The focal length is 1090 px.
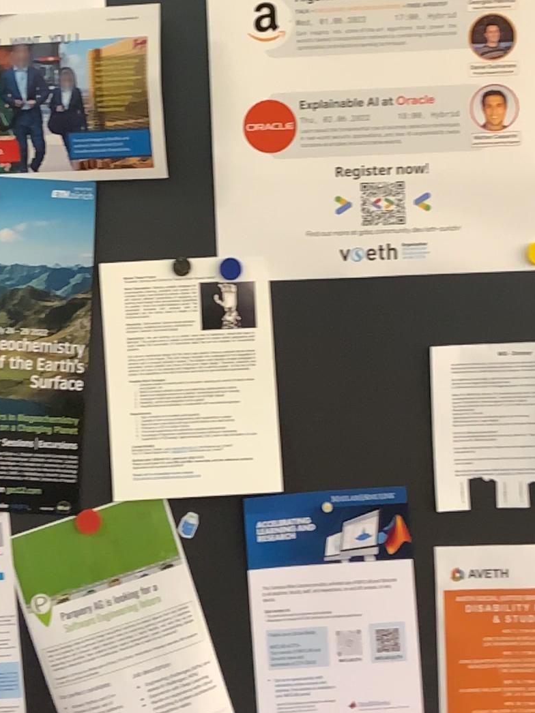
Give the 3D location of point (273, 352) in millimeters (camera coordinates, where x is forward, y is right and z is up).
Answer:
(1362, 7, 5)

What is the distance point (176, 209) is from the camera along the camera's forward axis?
1341 millimetres

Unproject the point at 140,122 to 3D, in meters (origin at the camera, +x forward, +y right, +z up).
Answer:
(1.30, -0.15, 0.28)

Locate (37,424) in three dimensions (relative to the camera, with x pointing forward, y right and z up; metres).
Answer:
(1.37, -0.28, -0.08)

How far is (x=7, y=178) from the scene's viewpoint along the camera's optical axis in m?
1.33

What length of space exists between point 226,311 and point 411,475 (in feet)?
1.01

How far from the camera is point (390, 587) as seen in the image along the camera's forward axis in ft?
4.59

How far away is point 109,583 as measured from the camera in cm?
139

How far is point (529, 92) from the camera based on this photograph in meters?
1.32

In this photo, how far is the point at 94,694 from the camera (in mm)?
1393

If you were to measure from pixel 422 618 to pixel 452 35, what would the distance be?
72cm

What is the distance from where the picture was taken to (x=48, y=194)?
1330 millimetres

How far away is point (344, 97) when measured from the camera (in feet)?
4.32

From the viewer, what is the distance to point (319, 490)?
138 centimetres

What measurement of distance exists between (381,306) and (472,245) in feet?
0.45
